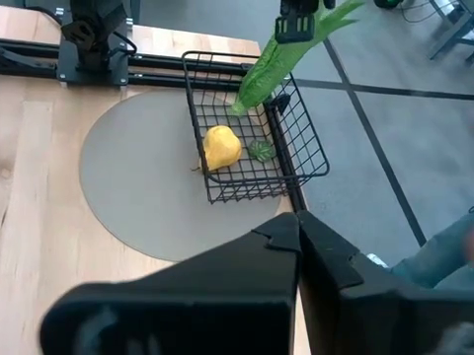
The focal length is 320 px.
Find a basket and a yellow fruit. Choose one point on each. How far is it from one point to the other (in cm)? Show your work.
Basket: pixel (276, 122), depth ≈ 73.1 cm
Yellow fruit: pixel (222, 144), depth ≈ 58.3 cm
Gap across the image ≈ 12.7 cm
Depth gap = 73.1 − 58.3 = 14.8 cm
Total distance = √(gap across the image² + depth gap²) = √(12.7² + 14.8²) = 19.5 cm
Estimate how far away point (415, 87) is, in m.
2.70
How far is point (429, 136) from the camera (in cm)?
240.0
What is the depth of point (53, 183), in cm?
51.3
